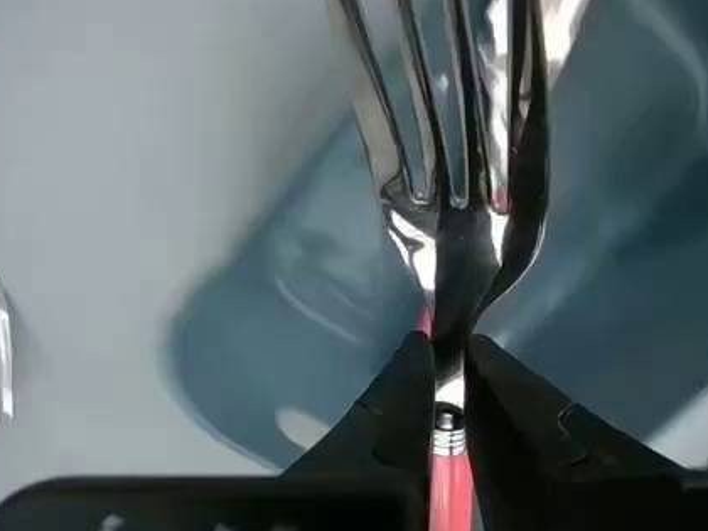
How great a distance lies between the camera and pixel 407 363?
0.301 ft

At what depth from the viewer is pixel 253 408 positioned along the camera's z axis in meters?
0.260

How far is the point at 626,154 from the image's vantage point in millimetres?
213

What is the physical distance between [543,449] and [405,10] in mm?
168

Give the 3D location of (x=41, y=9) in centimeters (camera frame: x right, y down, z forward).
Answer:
(-10.5, -8.7, 19.8)

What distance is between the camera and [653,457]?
0.062 m

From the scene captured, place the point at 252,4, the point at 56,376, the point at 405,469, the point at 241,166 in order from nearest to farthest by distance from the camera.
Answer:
the point at 405,469, the point at 252,4, the point at 241,166, the point at 56,376

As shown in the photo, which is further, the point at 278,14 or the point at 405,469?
the point at 278,14

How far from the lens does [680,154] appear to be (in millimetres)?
211

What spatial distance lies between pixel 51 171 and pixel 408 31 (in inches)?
5.64

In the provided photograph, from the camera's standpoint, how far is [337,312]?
0.240 m

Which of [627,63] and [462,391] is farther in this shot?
[627,63]

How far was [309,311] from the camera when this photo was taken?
0.789 ft

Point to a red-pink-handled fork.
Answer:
(444, 172)

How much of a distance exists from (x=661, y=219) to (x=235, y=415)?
0.208 metres

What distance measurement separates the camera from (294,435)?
0.873 feet

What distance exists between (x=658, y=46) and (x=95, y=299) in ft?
0.806

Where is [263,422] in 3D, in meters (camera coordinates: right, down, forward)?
(-0.042, 0.074, 0.263)
